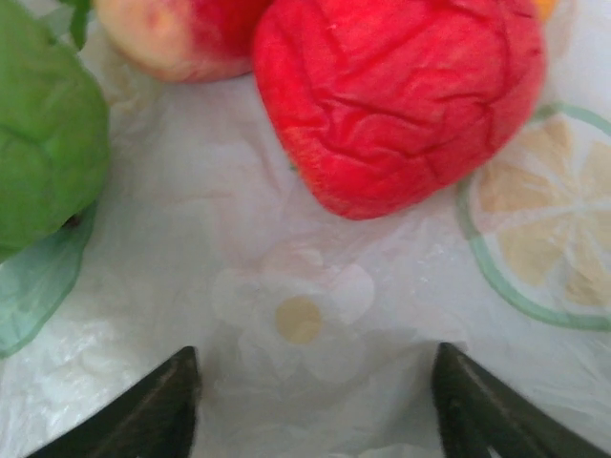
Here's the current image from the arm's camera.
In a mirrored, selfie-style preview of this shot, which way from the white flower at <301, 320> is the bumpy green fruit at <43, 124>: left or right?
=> right
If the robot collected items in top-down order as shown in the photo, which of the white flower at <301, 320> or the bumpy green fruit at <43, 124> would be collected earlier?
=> the bumpy green fruit
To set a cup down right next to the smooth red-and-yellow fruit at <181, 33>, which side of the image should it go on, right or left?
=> left
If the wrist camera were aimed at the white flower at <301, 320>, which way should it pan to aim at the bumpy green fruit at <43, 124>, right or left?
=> left
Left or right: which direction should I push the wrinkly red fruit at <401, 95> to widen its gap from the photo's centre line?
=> right
